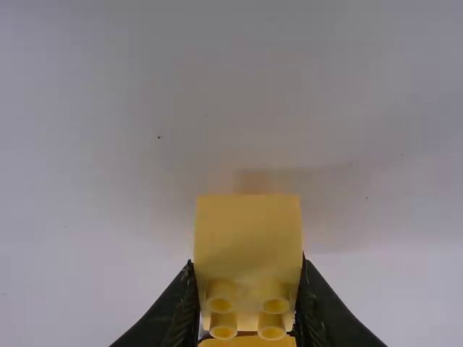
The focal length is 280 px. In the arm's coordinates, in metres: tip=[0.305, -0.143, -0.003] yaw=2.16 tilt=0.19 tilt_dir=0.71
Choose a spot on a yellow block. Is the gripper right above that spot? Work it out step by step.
Yellow block: at (248, 238)
Where the gripper would land: (239, 278)
Offset right in the image ~ 0.003 m
Offset up in the image ~ 0.019 m
Image right, in the arm's axes = (cos(yaw), sin(yaw)) = (cos(2.16), sin(2.16)) = (-0.556, 0.831)
Image up, in the arm's axes = (-sin(yaw), cos(yaw)) = (-0.831, -0.556)
Move = offset right * image right + offset up * image up = 0.003 * (-0.556, 0.831) + 0.019 * (-0.831, -0.556) = (-0.017, -0.008) m
Target = tip + move = (0.305, -0.143) + (-0.017, -0.008) = (0.288, -0.151) m
Length of the move = sqrt((-0.017)**2 + (-0.008)**2) = 0.019 m
Lined up (within 0.02 m)? 0.019 < 0.02, so yes
